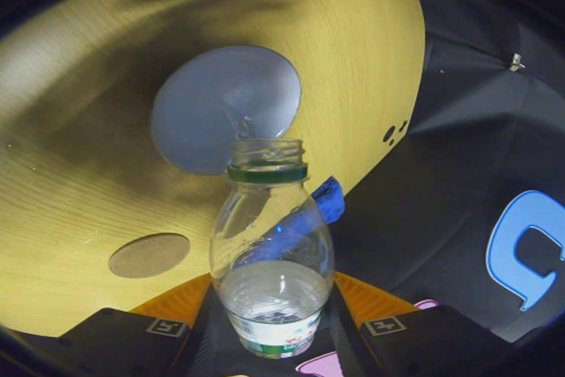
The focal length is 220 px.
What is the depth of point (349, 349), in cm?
6.7
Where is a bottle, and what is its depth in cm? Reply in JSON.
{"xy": [273, 267], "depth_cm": 9.7}
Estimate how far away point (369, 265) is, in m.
0.40
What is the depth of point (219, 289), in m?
0.11
